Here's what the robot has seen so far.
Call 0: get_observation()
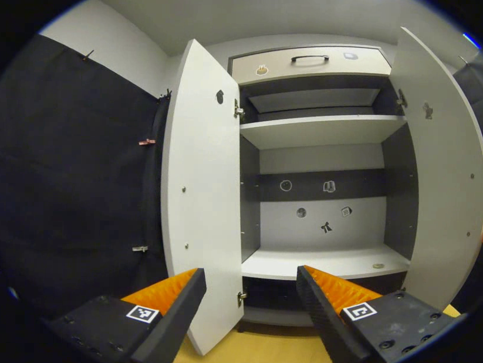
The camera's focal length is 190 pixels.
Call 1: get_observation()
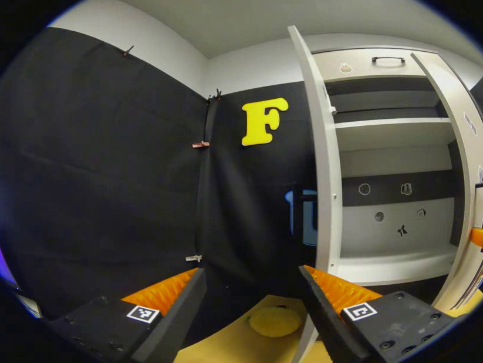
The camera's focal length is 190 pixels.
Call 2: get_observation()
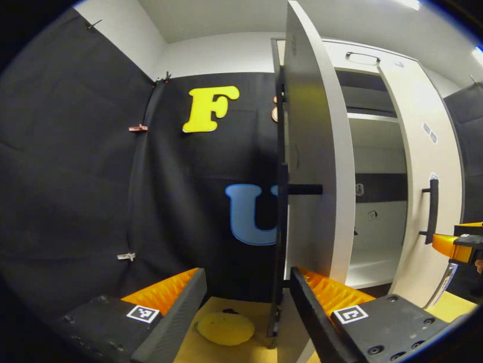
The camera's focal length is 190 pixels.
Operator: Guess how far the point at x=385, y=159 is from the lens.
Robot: 53.5 cm
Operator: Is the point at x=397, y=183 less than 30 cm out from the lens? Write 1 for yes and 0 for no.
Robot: 0
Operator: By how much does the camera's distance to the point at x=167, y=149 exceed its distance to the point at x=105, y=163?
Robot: 25.5 cm
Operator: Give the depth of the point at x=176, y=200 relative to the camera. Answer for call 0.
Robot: 26.9 cm
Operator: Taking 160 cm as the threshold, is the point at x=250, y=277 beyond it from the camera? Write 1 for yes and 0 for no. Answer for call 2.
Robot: 0
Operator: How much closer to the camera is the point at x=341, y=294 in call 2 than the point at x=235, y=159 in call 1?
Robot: 99.3 cm
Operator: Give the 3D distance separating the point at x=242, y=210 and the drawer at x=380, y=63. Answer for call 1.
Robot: 96.9 cm
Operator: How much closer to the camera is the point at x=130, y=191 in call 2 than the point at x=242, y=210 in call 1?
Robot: 20.7 cm
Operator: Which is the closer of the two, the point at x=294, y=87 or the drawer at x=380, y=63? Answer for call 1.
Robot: the drawer at x=380, y=63
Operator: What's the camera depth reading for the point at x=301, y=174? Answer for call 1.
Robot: 92.2 cm
